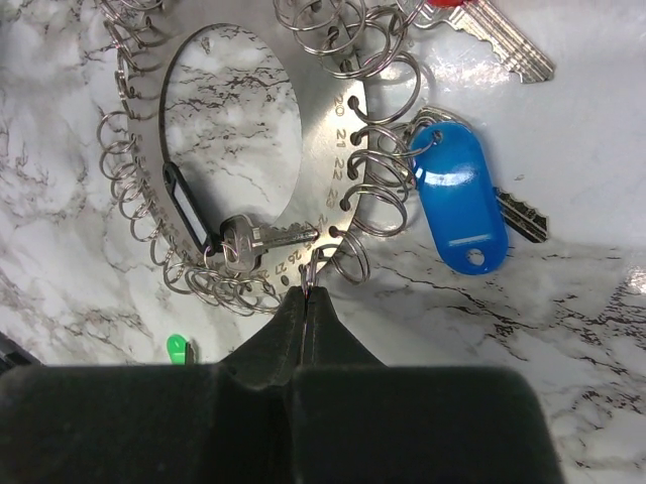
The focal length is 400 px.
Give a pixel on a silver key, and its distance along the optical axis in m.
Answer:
(257, 241), 0.170m
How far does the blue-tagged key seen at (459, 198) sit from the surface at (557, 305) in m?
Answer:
0.043
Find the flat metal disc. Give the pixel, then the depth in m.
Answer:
(327, 172), 0.145m
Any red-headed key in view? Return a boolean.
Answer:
true
